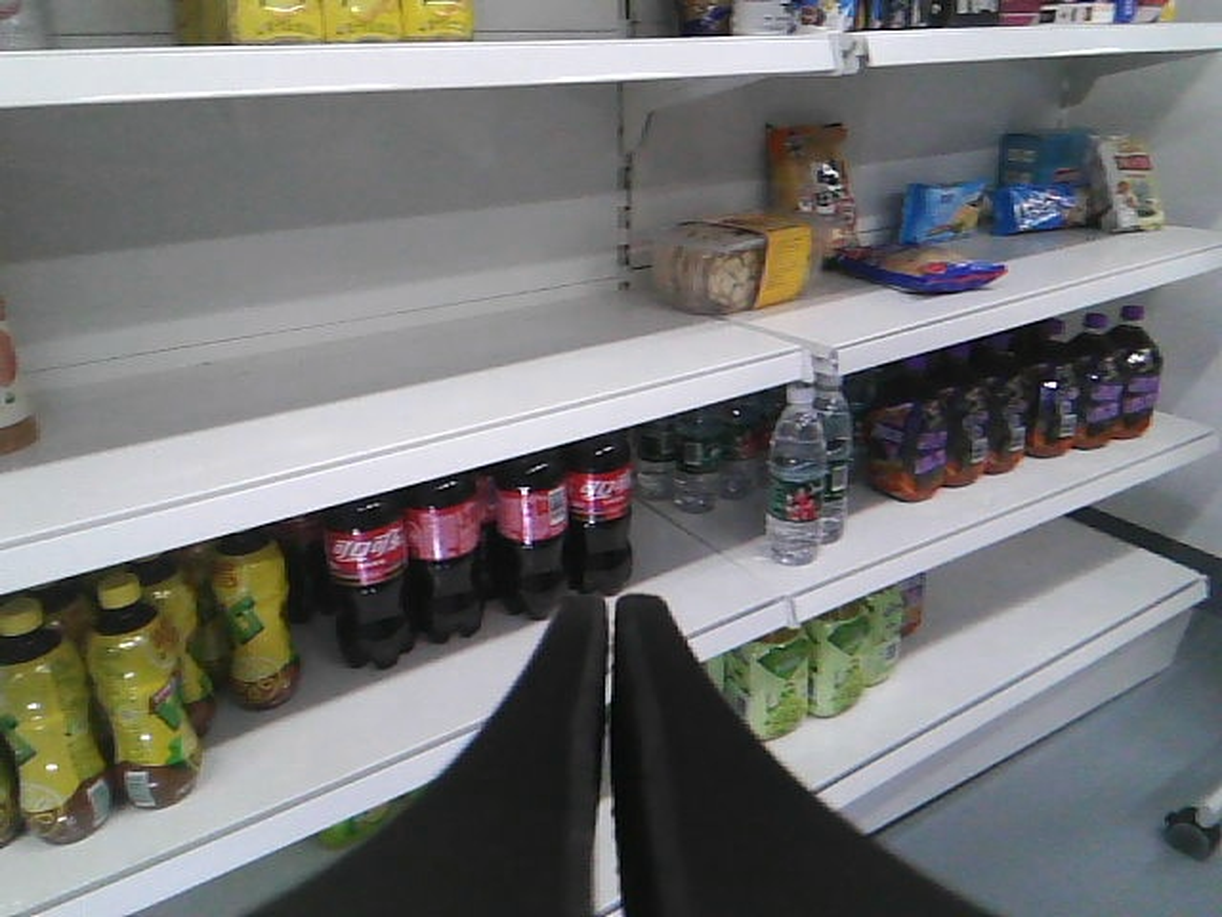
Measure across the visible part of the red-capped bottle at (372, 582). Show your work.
Actual size ≈ 7.0 cm
Opposite edges: (330, 587), (404, 579)
Size in the image = √((404 − 330)² + (587 − 579)²) = 74 px
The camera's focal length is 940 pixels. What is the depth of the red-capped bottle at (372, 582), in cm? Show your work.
Depth = focal length × actual size ÷ size in the image = 940 × 7.0 ÷ 74 = 88.9 cm
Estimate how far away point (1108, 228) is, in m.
1.47
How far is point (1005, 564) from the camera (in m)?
1.62
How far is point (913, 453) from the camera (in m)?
1.25
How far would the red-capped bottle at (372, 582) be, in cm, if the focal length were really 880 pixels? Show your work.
Depth = focal length × actual size ÷ size in the image = 880 × 7.0 ÷ 74 = 83.2 cm
